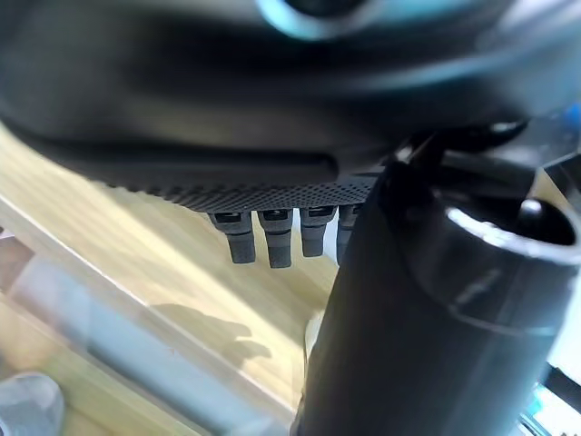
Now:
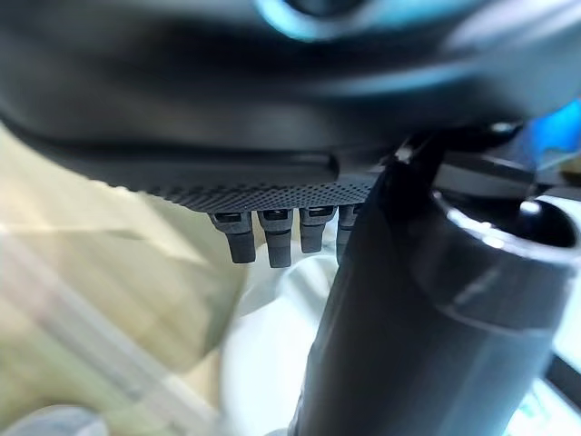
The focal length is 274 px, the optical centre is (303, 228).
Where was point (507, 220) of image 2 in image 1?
on the gripper
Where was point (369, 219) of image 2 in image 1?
on the gripper
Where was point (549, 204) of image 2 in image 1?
on the gripper
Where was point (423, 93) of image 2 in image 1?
on the gripper
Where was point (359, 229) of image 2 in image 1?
on the gripper
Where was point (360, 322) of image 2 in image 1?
on the gripper
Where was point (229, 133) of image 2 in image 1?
on the gripper
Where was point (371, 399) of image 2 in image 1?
on the gripper
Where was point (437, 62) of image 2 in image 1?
on the gripper
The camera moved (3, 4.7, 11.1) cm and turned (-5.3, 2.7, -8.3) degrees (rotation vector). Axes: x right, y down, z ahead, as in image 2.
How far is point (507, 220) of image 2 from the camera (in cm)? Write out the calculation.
Same point in image 1: it moves with the camera, so can't triangulate
Depth ≈ 5.7 cm
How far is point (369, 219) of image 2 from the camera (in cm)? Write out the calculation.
Same point in image 1: it moves with the camera, so can't triangulate
Depth ≈ 6.9 cm
